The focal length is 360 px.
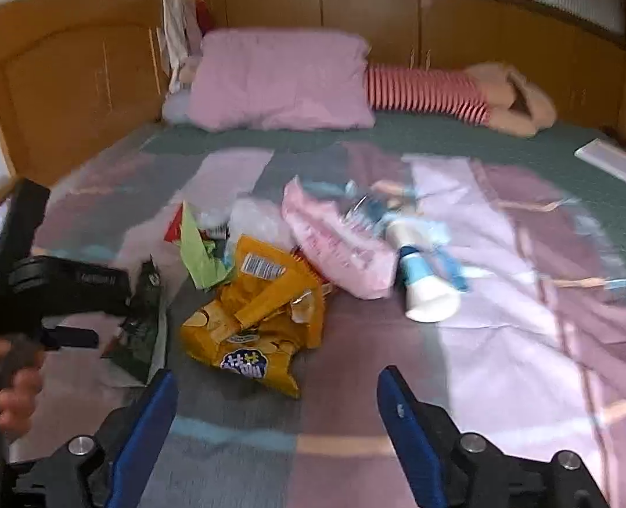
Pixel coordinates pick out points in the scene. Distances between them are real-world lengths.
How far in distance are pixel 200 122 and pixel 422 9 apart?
0.98 m

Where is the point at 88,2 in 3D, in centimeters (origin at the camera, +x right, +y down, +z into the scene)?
(-50.1, -61.4, 55.9)

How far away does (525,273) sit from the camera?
1.265ft

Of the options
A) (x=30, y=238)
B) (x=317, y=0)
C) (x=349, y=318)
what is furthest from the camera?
(x=317, y=0)

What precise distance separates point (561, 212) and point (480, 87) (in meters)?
0.66

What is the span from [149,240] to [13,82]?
17.92 inches

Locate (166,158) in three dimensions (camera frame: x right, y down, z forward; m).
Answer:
(-0.317, -0.217, 0.721)

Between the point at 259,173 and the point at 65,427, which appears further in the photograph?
the point at 259,173

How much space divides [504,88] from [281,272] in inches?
42.14

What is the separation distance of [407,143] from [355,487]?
0.72 metres

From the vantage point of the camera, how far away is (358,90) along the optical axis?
3.039 feet

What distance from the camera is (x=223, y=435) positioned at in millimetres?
236

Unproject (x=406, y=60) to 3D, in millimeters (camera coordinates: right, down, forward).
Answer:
(385, -774, 1242)

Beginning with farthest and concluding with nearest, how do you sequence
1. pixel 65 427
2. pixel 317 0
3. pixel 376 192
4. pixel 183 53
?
pixel 317 0 > pixel 183 53 > pixel 376 192 > pixel 65 427

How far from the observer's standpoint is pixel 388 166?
0.63 m

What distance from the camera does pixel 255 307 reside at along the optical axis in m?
0.26

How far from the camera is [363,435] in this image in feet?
0.78

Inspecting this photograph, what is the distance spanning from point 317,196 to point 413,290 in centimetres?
26.8

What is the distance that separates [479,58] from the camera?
118.2cm

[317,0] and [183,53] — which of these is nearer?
[183,53]

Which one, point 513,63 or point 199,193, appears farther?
point 513,63

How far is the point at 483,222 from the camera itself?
47.4 cm

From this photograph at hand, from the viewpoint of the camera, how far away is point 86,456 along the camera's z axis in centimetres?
6.0
